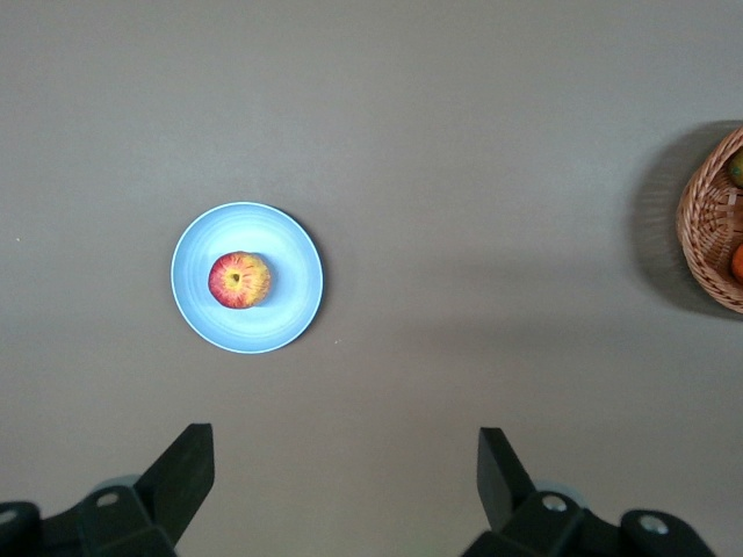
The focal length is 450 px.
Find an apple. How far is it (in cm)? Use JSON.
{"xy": [238, 275], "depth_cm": 54.7}
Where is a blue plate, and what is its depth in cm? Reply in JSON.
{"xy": [236, 226], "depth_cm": 59.2}
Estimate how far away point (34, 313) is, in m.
0.62
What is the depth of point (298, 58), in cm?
56.5
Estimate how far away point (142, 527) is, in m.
0.09
